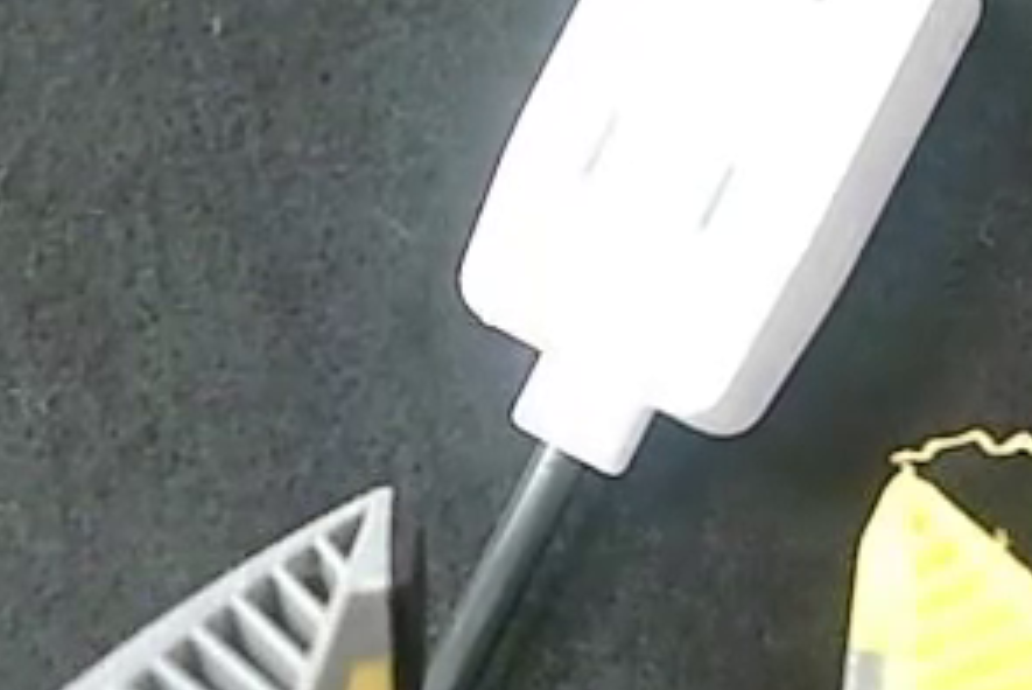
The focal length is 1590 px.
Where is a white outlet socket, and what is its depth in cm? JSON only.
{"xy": [718, 166], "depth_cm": 13.6}
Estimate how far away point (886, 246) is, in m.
0.15
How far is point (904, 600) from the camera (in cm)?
11.4
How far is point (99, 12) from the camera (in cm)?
18.6
